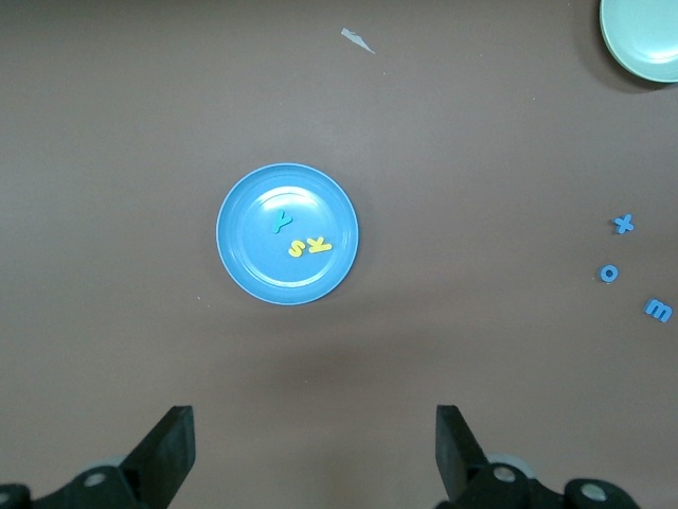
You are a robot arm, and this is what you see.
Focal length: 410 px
**Quick one: is the blue plate under 8 centimeters wide? Reply YES or NO.**
NO

**Guess how far the blue plate is from the lens. Measure in cm. Round it.**
roughly 59 centimeters

